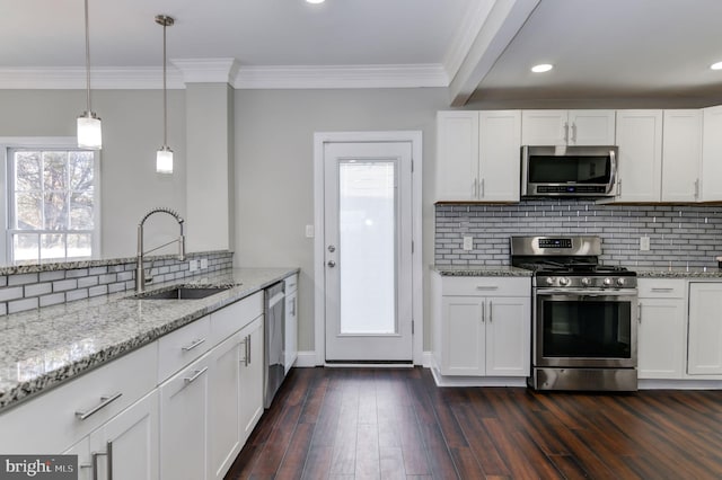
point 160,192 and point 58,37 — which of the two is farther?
point 160,192

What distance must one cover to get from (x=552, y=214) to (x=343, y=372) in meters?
2.28

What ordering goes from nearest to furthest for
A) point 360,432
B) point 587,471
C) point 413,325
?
point 587,471 < point 360,432 < point 413,325

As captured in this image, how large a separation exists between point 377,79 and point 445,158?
0.94 meters

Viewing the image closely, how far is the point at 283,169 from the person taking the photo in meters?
3.50

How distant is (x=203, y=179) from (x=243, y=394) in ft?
6.76

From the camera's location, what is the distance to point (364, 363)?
347cm

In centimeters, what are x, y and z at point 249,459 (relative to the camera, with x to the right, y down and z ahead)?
(-57, 113, 203)

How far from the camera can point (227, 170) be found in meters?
3.38

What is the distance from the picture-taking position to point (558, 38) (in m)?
2.51

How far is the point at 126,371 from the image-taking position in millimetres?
1061

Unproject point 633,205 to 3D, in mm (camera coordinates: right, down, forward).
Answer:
(2384, -301, 3443)

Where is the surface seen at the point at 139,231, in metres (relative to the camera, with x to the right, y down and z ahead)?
(-1.12, -0.04, 2.00)

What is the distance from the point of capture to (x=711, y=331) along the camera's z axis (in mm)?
2947

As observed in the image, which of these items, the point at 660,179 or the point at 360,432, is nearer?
the point at 360,432

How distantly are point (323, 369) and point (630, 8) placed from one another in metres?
3.25

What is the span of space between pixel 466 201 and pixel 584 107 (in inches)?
57.8

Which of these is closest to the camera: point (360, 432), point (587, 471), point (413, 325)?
point (587, 471)

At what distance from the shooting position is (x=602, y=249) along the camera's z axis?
3.48 metres

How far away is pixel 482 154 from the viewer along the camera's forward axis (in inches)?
126

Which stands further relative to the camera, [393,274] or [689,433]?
[393,274]

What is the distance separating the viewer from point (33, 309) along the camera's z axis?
1.43 metres

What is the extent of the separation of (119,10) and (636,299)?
4.10 m
